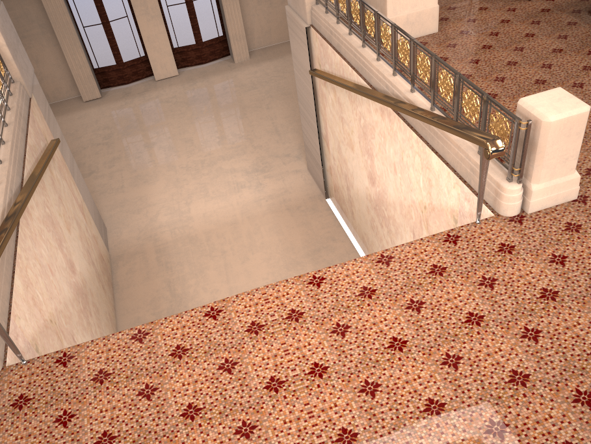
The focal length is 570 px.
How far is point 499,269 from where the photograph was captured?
4240 millimetres

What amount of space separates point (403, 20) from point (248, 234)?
4163 millimetres

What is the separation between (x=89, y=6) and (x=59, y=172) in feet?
25.2

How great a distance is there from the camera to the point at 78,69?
47.6 ft

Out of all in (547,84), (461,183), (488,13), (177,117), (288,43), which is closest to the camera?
(461,183)

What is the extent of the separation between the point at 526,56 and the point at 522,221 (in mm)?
3015

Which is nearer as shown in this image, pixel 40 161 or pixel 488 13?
pixel 40 161

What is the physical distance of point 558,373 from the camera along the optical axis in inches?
136

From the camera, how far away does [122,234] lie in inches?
407

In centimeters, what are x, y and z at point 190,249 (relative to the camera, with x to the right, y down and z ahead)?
(-179, 46, 975)

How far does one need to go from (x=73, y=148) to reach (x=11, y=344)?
999cm

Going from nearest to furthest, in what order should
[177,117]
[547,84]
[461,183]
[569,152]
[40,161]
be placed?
1. [569,152]
2. [461,183]
3. [547,84]
4. [40,161]
5. [177,117]

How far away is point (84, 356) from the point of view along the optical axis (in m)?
4.10

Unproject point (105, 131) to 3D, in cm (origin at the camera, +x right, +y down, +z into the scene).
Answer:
(-441, -207, 1359)

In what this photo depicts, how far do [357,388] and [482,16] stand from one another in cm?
608

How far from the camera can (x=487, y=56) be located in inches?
275

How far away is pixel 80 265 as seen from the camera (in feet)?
24.7

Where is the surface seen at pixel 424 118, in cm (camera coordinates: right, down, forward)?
(110, -87, 504)

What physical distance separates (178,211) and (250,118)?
341cm

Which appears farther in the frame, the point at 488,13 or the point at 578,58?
the point at 488,13

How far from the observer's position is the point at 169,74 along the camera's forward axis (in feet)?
50.5

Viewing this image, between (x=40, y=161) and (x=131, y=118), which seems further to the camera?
(x=131, y=118)

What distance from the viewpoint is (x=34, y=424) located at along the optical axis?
3.67 metres
